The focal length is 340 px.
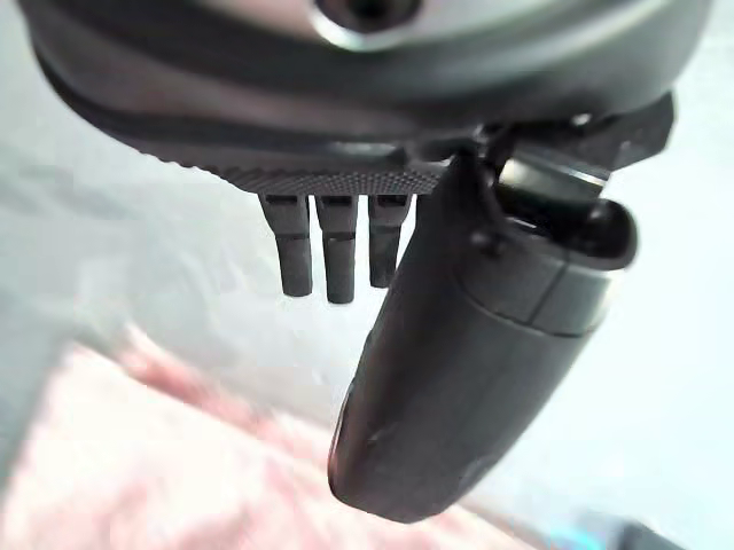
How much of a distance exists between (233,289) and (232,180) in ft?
0.517

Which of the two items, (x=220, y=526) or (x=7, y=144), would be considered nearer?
(x=220, y=526)

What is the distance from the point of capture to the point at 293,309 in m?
0.221

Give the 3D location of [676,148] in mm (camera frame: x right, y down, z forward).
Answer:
(226, -101, 252)

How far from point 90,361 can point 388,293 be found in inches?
7.25

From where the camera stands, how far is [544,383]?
51mm

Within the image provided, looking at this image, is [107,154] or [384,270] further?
[107,154]

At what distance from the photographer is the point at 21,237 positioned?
9.06 inches

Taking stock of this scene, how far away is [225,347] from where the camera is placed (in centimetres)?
21.6

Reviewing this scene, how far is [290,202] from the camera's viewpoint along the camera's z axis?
0.408ft

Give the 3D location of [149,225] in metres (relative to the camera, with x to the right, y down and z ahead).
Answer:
(-0.147, -0.041, 0.233)

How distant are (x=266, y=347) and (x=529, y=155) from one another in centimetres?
19.8

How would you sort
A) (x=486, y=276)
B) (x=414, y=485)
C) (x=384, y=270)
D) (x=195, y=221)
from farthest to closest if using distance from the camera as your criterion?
(x=195, y=221)
(x=384, y=270)
(x=414, y=485)
(x=486, y=276)

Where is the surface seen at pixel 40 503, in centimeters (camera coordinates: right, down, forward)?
(-13.6, 9.0, 14.1)

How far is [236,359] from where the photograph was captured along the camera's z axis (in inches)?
8.44

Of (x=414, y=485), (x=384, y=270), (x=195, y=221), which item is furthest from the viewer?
(x=195, y=221)

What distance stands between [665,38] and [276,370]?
21.2 centimetres

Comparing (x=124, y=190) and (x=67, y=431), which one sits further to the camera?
(x=124, y=190)

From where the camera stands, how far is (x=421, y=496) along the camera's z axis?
68mm

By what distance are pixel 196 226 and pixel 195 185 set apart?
0.101ft

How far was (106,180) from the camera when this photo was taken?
240 millimetres

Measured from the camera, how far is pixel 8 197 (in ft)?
0.775

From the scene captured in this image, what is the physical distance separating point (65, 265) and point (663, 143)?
29.8 centimetres
